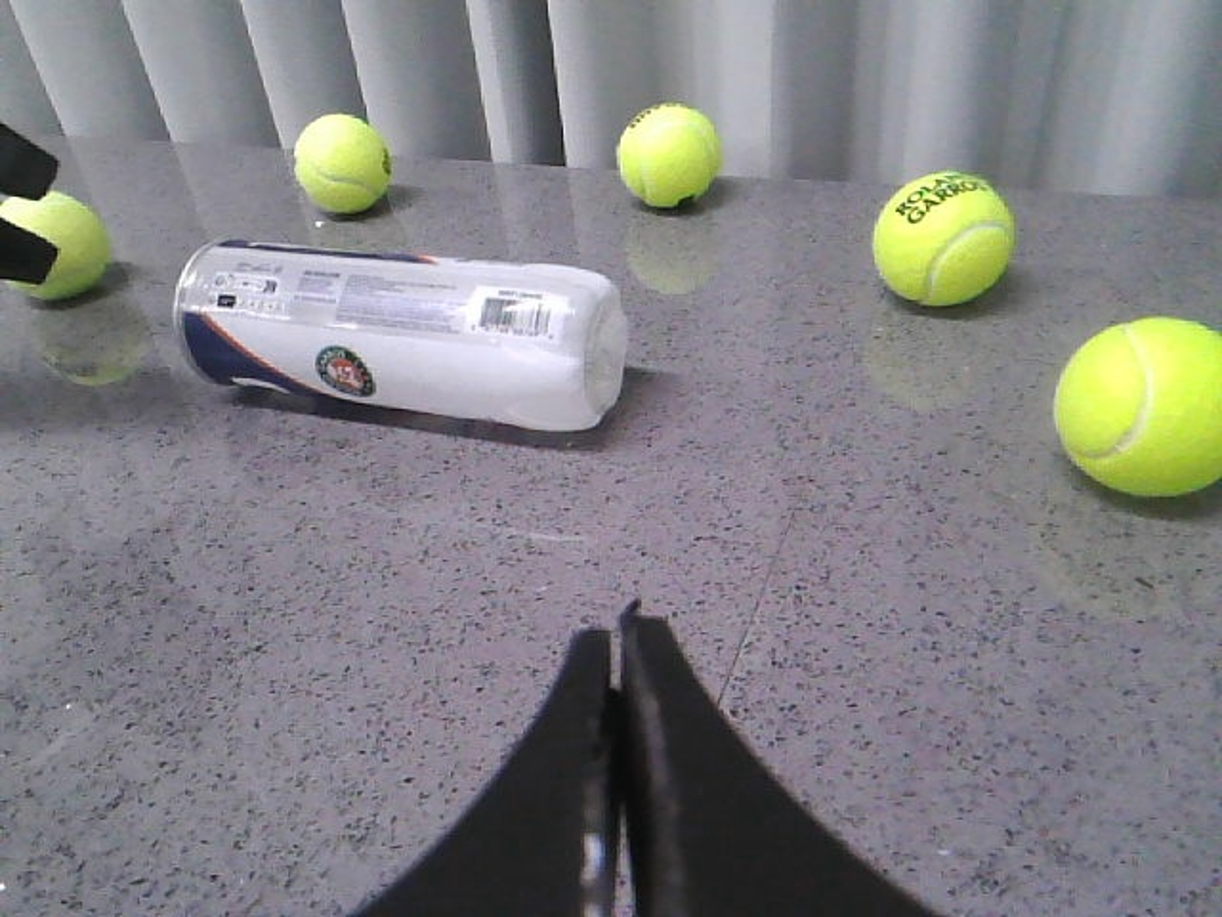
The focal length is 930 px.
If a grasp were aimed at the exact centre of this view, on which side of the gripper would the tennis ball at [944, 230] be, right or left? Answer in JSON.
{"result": "right"}
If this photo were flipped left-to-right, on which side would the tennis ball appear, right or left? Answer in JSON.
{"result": "left"}
